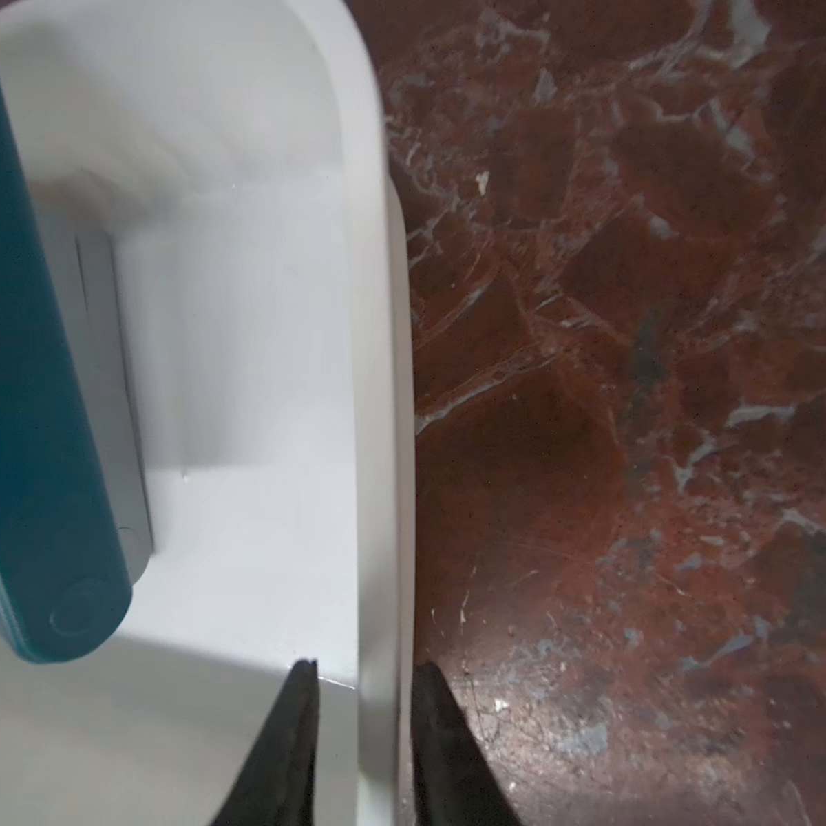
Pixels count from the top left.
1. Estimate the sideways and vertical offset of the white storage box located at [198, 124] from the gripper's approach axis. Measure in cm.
left 5.2 cm, then up 9.9 cm
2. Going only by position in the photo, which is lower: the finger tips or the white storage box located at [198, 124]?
the finger tips
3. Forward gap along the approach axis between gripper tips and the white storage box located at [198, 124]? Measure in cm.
about 10.6 cm
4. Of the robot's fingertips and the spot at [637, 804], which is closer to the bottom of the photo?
the spot at [637, 804]
